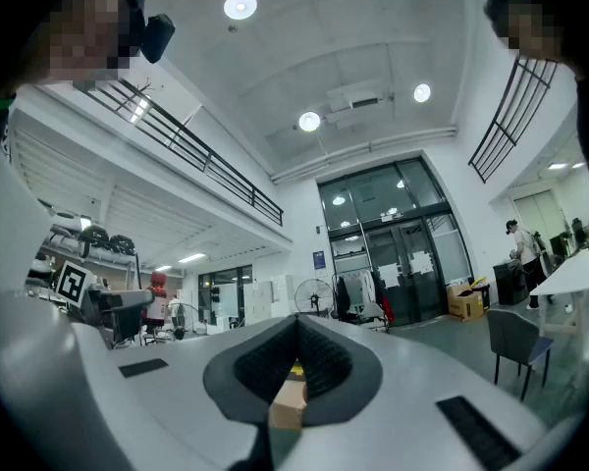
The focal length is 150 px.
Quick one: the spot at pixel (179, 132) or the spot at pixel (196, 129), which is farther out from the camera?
The spot at pixel (196, 129).
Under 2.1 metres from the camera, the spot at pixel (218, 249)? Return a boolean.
False
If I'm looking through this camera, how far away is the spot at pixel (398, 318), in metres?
About 2.95 metres.
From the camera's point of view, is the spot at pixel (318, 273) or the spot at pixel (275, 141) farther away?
The spot at pixel (275, 141).
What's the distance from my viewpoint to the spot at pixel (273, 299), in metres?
About 3.68 metres.
